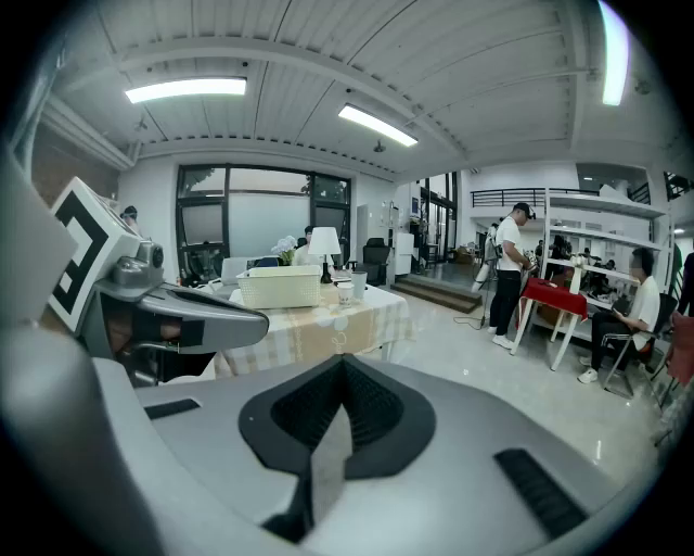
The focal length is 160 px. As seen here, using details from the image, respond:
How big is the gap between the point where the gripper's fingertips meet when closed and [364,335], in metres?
0.613

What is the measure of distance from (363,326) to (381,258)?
7.282 ft

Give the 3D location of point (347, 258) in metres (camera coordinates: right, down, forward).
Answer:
(0.004, -0.427, 3.967)

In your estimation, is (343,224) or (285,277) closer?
(285,277)

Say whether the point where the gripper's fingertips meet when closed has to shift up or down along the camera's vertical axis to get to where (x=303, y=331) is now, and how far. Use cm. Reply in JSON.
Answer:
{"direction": "down", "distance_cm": 13.6}

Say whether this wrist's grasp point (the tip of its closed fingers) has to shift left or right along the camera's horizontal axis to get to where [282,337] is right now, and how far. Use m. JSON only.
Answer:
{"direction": "left", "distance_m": 0.207}

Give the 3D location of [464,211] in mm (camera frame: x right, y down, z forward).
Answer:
(3826, -2130, 4473)

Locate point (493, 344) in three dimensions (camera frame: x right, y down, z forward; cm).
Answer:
(170.7, 79.5, 144.7)

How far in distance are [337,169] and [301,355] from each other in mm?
3579

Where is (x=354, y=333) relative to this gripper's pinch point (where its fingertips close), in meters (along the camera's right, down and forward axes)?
(0.034, 0.181, 0.539)

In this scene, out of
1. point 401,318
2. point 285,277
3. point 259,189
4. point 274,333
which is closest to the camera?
point 274,333

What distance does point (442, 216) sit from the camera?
4.816 m

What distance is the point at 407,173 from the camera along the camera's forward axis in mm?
3519

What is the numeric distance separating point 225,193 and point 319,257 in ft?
7.299

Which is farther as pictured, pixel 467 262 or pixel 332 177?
pixel 467 262

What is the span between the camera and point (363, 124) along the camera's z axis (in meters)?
1.548

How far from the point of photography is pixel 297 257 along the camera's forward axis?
2.103m

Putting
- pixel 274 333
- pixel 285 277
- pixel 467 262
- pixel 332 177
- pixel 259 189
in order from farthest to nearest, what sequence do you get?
pixel 467 262, pixel 332 177, pixel 259 189, pixel 285 277, pixel 274 333

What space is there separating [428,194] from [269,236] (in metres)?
4.807

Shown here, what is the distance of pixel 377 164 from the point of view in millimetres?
3349

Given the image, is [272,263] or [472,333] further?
[272,263]

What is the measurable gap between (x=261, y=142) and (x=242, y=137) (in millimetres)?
358

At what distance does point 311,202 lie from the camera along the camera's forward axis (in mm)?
3231

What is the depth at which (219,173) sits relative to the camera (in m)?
2.255

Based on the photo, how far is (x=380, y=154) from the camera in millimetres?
2906

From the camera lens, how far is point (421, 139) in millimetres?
2212

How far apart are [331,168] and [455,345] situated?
369.3 centimetres
